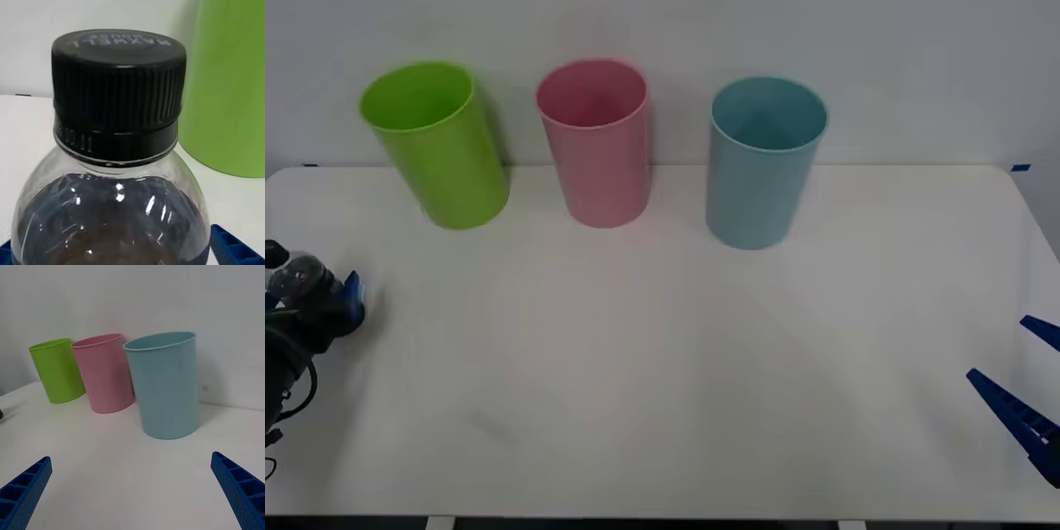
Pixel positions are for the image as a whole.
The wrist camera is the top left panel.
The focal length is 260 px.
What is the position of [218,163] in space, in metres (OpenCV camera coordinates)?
(0.099, 0.036, 0.303)

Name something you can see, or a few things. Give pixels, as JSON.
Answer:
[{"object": "bottle", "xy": [107, 226]}]

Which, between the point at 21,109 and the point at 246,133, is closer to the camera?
the point at 246,133

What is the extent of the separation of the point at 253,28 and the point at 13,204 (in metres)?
0.263

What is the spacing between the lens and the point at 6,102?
419 mm

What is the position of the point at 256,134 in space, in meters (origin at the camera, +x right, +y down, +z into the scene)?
(0.126, 0.003, 0.270)

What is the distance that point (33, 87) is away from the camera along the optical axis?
43.9 cm

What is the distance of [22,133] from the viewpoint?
349 mm

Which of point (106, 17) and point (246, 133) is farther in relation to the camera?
point (106, 17)

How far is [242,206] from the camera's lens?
26.0cm

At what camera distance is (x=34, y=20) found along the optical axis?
38.5 centimetres

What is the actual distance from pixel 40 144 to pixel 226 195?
22.9 cm

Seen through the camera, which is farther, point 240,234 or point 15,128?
point 15,128

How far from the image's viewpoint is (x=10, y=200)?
0.243 meters

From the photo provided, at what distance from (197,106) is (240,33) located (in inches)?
3.40

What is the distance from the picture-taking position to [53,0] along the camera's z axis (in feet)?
1.213

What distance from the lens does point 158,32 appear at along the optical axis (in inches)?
15.02

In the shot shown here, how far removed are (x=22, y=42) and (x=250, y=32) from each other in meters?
0.320
